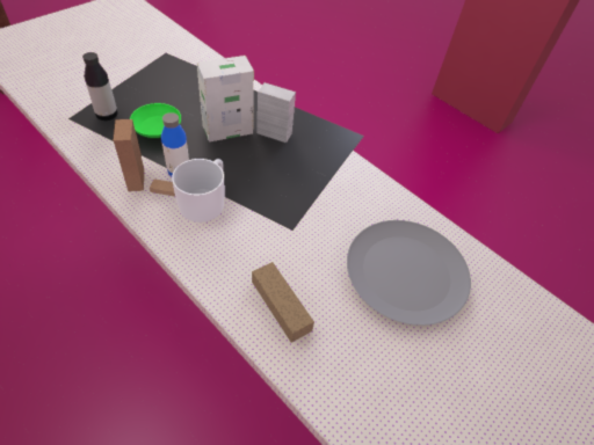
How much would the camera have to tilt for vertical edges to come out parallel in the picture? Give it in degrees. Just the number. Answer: 51
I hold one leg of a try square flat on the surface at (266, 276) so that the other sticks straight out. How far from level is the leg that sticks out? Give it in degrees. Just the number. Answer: 90
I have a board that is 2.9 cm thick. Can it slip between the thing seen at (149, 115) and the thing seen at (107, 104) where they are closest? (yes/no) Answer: yes
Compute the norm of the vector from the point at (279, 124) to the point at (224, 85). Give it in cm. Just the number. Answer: 15.2
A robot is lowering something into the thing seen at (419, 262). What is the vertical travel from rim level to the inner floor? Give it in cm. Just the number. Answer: 1.2
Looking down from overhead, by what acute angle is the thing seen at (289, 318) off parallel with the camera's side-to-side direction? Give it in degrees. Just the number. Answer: 58
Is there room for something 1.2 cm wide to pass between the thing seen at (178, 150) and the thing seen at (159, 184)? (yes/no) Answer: yes
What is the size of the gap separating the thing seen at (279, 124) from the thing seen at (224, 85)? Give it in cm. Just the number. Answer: 0.9
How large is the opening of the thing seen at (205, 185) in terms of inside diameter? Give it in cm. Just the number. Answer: 9.1
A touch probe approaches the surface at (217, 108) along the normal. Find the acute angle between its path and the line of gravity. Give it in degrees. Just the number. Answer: 90
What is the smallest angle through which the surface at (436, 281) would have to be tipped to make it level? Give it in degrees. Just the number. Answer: 0
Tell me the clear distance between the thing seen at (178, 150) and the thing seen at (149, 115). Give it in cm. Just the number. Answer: 6.8
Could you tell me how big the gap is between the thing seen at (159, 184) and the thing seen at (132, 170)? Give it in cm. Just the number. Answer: 1.4
